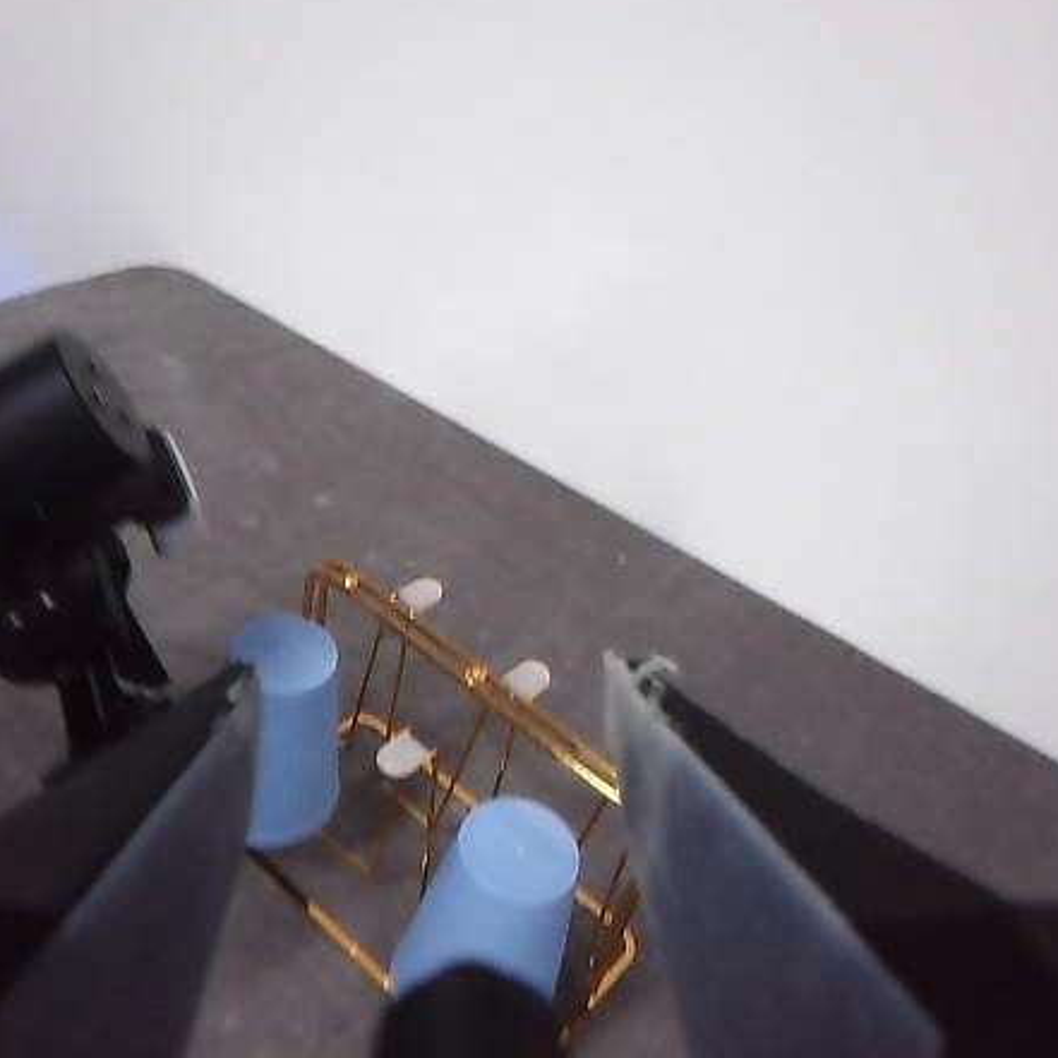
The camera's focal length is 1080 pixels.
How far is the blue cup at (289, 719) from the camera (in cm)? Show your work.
Actual size: about 12.2 cm
Edges: (279, 612), (302, 839)
Size in pixels = sqrt((302 - 279)^2 + (839 - 612)^2) = 228 px
Depth = focal length * actual size / size in pixels = 1080 * 12.2 / 228 = 57.8 cm
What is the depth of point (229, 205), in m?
1.104
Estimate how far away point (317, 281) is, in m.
1.080
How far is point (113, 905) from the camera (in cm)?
8.3
